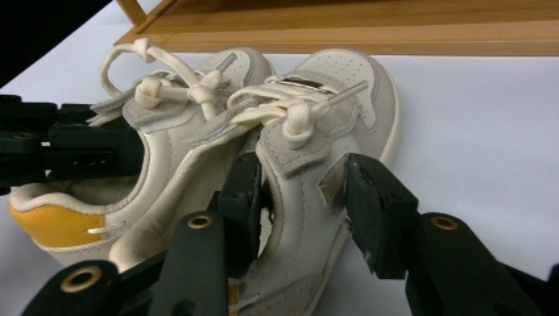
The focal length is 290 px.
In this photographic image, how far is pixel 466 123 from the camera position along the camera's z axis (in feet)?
0.494

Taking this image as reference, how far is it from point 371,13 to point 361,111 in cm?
14.4

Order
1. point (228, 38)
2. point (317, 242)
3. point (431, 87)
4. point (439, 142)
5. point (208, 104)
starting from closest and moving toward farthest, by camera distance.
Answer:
point (317, 242) → point (208, 104) → point (439, 142) → point (431, 87) → point (228, 38)

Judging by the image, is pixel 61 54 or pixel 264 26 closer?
pixel 264 26

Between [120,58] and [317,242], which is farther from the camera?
[120,58]

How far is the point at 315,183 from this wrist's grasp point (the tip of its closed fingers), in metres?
0.023

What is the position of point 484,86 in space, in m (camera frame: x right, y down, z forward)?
(0.116, -0.040, 0.161)

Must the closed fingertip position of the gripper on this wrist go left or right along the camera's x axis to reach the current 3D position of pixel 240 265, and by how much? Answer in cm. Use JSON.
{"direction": "left", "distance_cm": 1.8}

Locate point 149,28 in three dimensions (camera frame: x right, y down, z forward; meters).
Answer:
(-0.154, -0.154, 0.338)

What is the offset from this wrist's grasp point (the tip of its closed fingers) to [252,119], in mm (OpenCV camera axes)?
(-18, -20, -15)

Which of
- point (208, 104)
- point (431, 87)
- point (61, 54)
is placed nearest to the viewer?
point (208, 104)

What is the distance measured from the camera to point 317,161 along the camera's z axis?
0.290 ft

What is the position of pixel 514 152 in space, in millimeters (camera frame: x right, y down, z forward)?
(111, -3, 134)

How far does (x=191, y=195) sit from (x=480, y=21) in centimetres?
21.0

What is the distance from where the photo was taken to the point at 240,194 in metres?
0.071

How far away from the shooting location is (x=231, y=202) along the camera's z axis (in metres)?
0.069

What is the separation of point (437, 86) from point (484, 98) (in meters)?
0.025

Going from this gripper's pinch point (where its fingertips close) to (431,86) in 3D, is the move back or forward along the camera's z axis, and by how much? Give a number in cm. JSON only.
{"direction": "forward", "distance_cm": 5.9}

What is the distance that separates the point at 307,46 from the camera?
223 millimetres

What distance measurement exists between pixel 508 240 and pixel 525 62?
0.365ft

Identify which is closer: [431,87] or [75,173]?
[75,173]

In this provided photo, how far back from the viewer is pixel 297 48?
0.227 meters

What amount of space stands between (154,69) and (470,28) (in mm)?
264

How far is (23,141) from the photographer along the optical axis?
3.63 inches

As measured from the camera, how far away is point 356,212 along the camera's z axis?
3.39 inches

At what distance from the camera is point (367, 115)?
0.127 metres

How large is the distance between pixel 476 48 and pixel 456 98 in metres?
0.040
